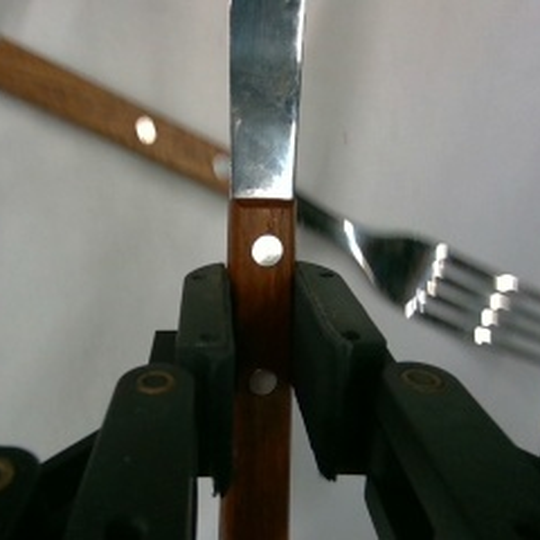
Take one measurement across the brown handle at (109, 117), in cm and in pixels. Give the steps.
Real span ≈ 1.3 cm
Edges: (101, 134), (119, 97)
Span in pixels = √((119 − 101)² + (134 − 97)²) = 41 px
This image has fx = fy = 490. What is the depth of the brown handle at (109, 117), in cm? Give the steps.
Depth = focal length × real span ÷ span in pixels = 490 × 1.3 ÷ 41 = 15.5 cm
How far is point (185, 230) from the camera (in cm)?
16.1
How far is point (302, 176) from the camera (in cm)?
16.0
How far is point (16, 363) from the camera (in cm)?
16.1
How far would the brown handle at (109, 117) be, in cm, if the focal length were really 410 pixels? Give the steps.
Depth = focal length × real span ÷ span in pixels = 410 × 1.3 ÷ 41 = 13.0 cm
